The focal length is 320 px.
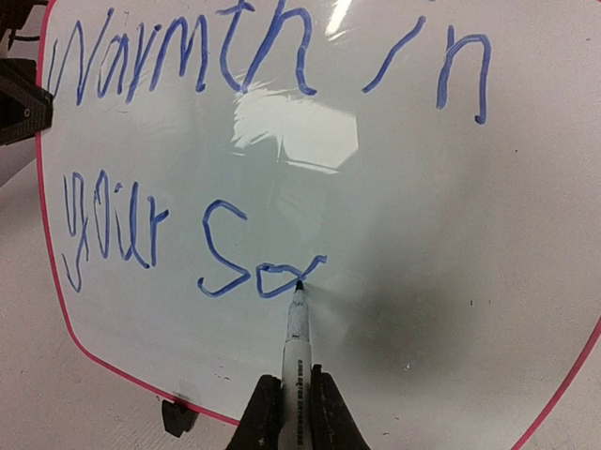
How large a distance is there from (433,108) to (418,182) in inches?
1.12

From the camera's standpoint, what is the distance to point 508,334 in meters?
0.121

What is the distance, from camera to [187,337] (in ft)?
0.567

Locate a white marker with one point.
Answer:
[297,337]

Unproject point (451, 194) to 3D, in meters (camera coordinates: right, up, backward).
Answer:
(0.060, 0.012, -0.112)

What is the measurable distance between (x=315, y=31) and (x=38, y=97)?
6.75 inches

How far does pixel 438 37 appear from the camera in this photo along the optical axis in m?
0.096

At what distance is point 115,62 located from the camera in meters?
0.133

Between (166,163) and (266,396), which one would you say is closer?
(266,396)

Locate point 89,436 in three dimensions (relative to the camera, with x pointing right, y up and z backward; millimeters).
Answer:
(-170, -177, -194)

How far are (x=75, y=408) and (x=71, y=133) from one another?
230 mm

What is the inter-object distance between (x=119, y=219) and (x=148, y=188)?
3.1 centimetres

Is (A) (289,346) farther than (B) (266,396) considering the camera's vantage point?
Yes

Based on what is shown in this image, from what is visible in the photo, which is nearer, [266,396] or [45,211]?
[266,396]

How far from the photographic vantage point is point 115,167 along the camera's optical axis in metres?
0.151

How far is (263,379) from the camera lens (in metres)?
0.087

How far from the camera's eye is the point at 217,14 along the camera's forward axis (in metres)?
0.114

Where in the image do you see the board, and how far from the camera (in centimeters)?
[423, 234], 12.0 centimeters

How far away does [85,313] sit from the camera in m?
0.200
